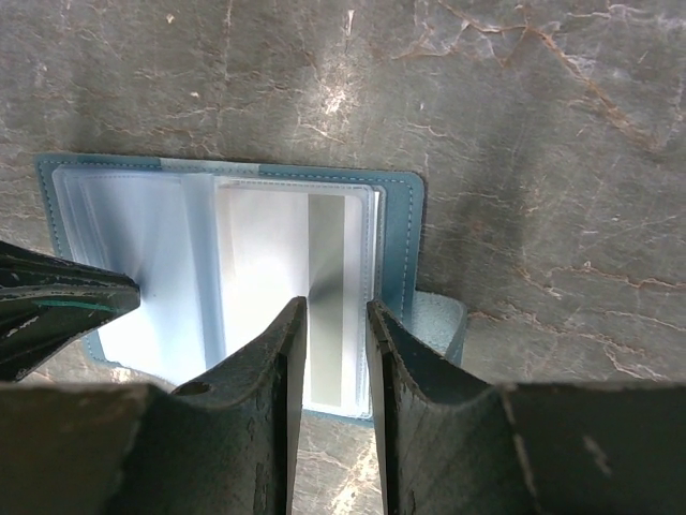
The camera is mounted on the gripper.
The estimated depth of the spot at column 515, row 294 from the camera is 14.2 cm.
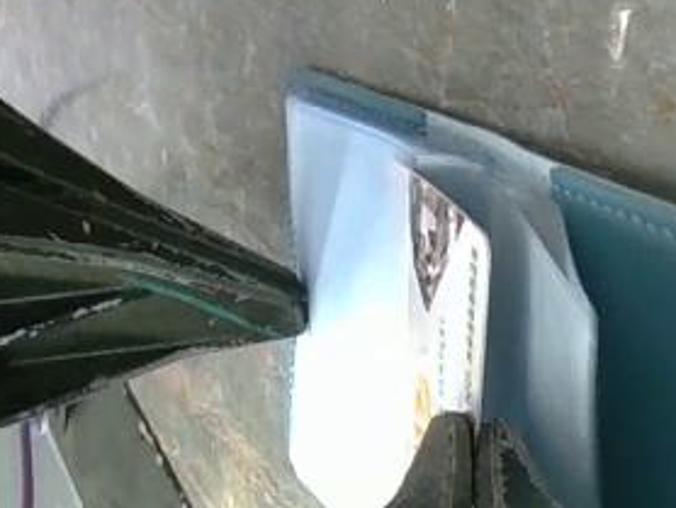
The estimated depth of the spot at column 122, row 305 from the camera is 21.4 cm.
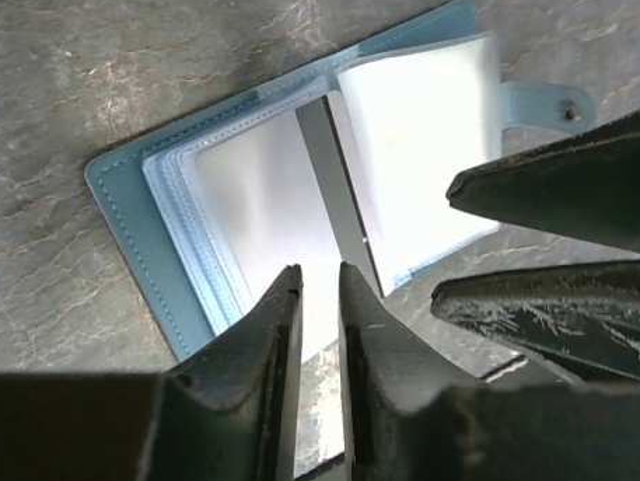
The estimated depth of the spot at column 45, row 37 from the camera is 14.0 cm.
